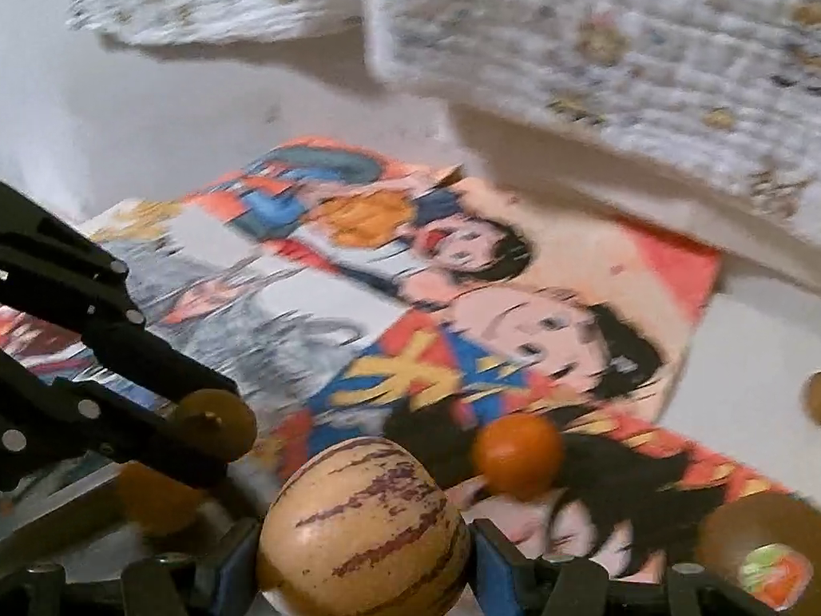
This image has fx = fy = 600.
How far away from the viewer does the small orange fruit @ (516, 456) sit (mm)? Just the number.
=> 222
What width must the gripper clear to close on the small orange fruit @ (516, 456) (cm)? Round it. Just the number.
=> 4
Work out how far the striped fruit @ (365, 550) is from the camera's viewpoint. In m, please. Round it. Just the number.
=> 0.12
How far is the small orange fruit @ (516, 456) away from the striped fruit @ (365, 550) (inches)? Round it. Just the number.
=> 5
